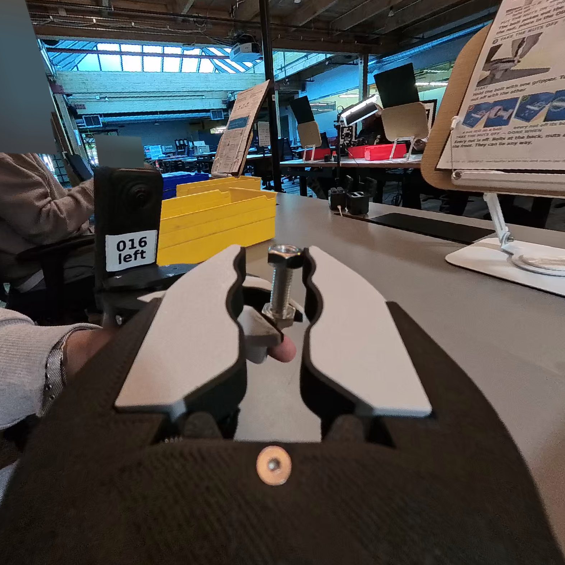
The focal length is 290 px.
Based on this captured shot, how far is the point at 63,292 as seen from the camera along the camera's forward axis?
956 millimetres

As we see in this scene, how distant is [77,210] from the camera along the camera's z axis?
34.75 inches

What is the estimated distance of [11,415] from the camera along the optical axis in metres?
0.238

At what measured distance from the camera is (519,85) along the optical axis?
356mm

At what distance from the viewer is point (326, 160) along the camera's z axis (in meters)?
2.736

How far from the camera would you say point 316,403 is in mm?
78

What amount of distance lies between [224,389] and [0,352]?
0.261m

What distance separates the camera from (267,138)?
385.8 cm

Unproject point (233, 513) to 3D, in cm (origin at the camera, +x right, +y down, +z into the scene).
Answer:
(-0.8, 3.5, 4.7)

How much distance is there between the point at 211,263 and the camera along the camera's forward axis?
111 millimetres

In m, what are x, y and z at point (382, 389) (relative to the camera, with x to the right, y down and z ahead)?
(0.023, 0.025, 0.070)

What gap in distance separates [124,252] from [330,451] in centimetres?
22.0

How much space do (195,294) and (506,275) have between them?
1.532ft

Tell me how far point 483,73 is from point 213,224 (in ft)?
1.565

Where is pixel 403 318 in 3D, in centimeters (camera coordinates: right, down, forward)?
(3.7, 1.0, 9.1)

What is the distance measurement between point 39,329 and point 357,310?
0.905 ft

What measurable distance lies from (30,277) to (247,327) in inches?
44.84

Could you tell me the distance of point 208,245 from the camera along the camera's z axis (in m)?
0.565
